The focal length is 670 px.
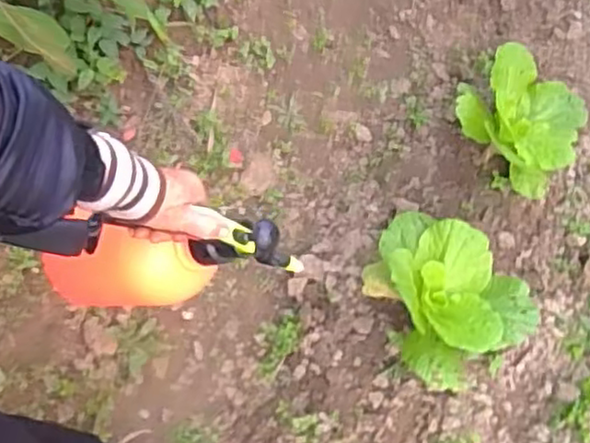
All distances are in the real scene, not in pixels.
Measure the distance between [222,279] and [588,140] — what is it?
623mm

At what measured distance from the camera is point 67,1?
1027 mm

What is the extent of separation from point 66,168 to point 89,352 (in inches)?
25.99

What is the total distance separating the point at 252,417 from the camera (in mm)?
996

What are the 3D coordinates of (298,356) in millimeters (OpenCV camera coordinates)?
(6, 200, 1008)

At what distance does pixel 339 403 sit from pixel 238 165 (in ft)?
1.388

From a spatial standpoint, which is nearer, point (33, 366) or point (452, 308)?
point (452, 308)

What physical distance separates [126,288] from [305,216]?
460 mm

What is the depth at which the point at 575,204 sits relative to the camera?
1.011 metres

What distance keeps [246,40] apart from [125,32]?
208 millimetres

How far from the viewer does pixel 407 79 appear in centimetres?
114.3

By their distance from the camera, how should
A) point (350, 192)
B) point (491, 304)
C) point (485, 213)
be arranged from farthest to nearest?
1. point (350, 192)
2. point (485, 213)
3. point (491, 304)

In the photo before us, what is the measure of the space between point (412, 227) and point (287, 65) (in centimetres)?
40.5

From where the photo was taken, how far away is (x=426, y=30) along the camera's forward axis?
115.4 cm

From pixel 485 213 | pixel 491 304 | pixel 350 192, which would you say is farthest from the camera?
pixel 350 192

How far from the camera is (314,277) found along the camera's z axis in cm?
104.3

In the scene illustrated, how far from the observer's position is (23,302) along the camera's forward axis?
1.010 meters

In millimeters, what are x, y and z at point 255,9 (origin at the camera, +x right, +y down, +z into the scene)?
(-71, -379, 1170)

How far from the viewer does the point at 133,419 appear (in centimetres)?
101.8

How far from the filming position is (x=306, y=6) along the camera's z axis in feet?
3.899

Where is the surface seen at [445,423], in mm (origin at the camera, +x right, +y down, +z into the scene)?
(198, 263, 893)

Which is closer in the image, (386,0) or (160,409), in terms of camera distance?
(160,409)
